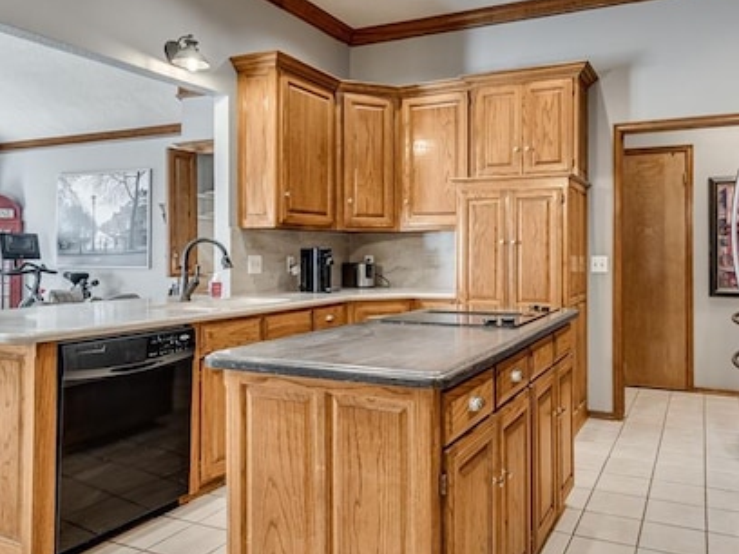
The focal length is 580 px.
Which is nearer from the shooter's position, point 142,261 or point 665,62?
point 665,62

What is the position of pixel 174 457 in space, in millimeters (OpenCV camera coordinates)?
(-867, 818, 2846)

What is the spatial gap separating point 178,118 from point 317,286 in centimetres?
333

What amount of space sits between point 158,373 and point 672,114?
3.51m

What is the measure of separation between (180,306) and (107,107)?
4308 millimetres

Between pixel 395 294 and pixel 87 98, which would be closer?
pixel 395 294

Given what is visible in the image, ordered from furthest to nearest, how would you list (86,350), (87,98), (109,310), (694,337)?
(87,98) → (694,337) → (109,310) → (86,350)

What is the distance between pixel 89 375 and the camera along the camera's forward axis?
8.01 feet

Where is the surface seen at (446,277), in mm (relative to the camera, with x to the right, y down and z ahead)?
(635, 1, 4628)

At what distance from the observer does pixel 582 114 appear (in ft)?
12.6

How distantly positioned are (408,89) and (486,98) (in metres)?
0.67

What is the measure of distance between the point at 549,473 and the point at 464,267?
1.89 metres

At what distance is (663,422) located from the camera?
3898 millimetres

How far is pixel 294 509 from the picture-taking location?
1.57m

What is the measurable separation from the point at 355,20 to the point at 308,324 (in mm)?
2620

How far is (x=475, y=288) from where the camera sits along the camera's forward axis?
12.8 ft

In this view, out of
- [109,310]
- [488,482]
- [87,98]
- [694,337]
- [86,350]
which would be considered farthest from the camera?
[87,98]

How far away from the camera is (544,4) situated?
13.4 ft

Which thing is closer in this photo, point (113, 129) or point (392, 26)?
point (392, 26)

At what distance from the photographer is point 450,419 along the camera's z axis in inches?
56.2

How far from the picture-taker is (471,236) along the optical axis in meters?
3.93

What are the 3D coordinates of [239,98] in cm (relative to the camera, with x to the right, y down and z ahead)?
(-83, -118, 394)

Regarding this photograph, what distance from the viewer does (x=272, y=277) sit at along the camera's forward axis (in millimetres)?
4279
